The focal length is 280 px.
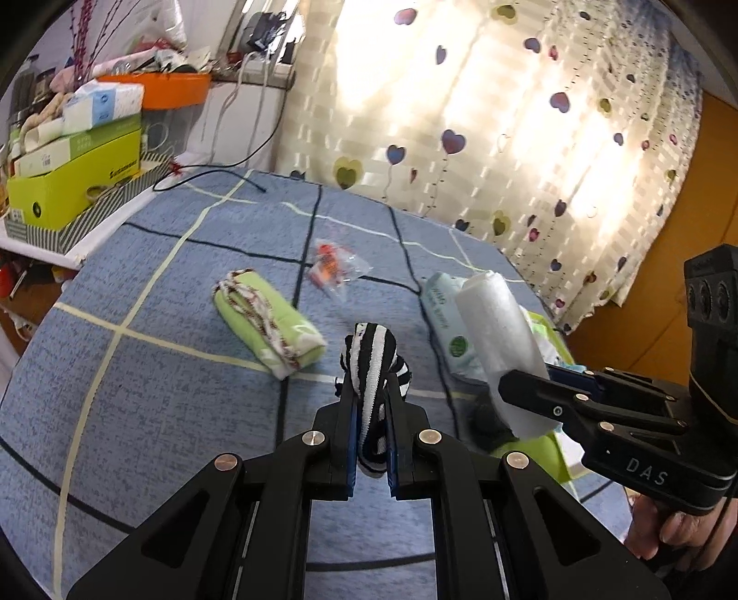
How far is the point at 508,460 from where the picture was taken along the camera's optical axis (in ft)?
0.211

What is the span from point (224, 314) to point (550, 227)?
0.993 m

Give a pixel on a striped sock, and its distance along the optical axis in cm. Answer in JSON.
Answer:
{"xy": [375, 358], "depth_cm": 10.9}

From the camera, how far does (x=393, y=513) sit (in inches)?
6.76

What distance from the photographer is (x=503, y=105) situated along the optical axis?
493mm

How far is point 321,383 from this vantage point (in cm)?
23.7

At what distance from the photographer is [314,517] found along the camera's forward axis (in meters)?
0.153

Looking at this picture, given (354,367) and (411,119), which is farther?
(411,119)

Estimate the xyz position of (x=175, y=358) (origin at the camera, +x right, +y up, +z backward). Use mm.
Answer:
(-159, -41, -194)

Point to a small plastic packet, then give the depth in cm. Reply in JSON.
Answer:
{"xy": [337, 268], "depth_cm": 32.7}

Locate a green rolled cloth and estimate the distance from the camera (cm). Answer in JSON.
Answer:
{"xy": [268, 319], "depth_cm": 21.9}

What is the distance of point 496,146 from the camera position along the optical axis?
56.1cm

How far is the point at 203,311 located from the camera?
240 millimetres

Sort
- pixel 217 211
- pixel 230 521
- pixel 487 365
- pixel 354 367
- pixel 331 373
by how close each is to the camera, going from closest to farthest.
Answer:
pixel 230 521, pixel 354 367, pixel 487 365, pixel 331 373, pixel 217 211

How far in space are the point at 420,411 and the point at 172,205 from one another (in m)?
0.440

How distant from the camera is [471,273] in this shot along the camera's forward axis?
0.520 metres

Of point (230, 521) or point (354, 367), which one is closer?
point (230, 521)

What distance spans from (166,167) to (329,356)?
19.80 inches

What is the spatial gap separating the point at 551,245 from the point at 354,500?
102.3cm

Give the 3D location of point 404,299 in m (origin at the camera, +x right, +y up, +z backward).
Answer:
(0.048, 0.013, -0.364)
